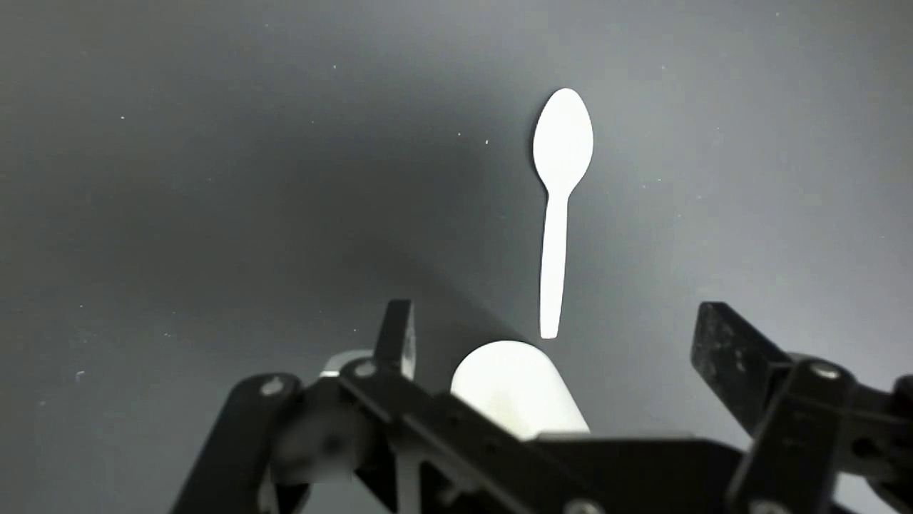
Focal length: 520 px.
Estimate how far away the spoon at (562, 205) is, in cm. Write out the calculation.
True span ≈ 12.2 cm
Opposite edges: (562, 88), (562, 302)
Span in pixels = 302 - 88 = 214 px
Depth = focal length · true span / span in pixels = 520 · 12.2 / 214 = 29.6 cm
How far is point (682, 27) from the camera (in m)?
0.26
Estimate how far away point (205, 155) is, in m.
0.28
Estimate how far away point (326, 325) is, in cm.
31.3
